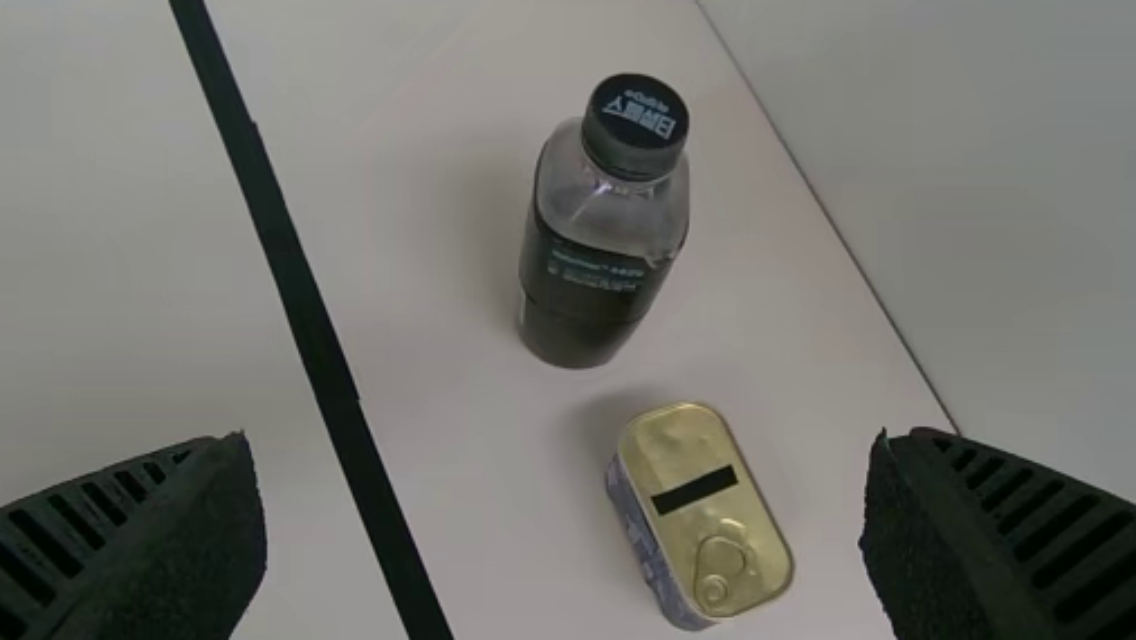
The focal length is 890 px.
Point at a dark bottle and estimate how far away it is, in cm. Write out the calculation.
Pixel: (600, 232)
Edges: (527, 207), (686, 236)
Span in pixels = √((686 − 527)² + (236 − 207)²) = 162 px
Physical span ≈ 6.8 cm
Distance = focal length × physical span / span in pixels = 890 × 6.8 / 162 = 37.4 cm
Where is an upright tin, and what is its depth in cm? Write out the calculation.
Pixel: (697, 513)
Edges: (642, 417), (742, 613)
Span in pixels = √((742 − 642)² + (613 − 417)²) = 220 px
Physical span ≈ 9.9 cm
Distance = focal length × physical span / span in pixels = 890 × 9.9 / 220 = 40.0 cm
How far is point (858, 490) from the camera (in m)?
0.476
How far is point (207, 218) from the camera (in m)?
0.456
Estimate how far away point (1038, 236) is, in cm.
42.2
